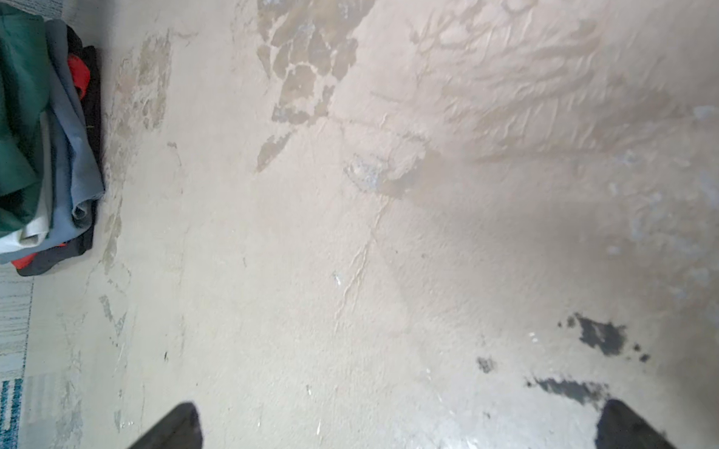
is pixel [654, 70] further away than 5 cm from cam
Yes

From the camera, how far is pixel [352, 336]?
18.5 cm

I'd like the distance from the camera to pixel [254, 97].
25.2 cm

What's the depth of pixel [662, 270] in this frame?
10.4 cm

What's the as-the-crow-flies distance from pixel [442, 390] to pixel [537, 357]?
3.9 cm

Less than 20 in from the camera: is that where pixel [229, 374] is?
Yes

